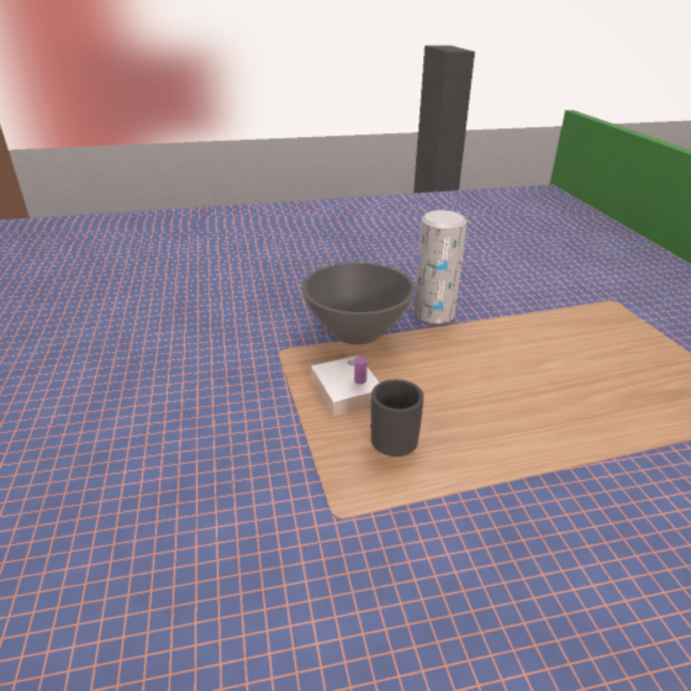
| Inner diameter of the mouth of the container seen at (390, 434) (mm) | 40 |
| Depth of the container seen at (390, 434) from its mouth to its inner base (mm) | 47 |
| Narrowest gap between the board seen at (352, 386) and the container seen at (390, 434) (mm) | 30 |
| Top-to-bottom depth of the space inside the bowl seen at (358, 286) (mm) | 56 |
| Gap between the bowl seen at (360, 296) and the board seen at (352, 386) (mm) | 29 |
